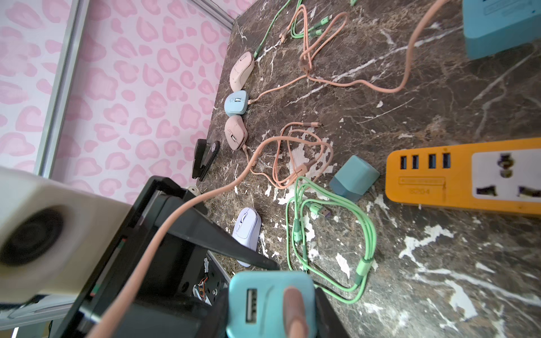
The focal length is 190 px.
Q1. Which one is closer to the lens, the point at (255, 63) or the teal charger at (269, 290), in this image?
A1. the teal charger at (269, 290)

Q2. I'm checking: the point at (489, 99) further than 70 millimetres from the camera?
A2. yes

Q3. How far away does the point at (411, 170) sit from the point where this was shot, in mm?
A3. 181 millimetres

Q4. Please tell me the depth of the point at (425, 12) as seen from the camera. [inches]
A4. 8.7 inches

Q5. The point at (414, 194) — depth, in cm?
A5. 17.5 centimetres

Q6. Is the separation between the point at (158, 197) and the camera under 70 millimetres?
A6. no

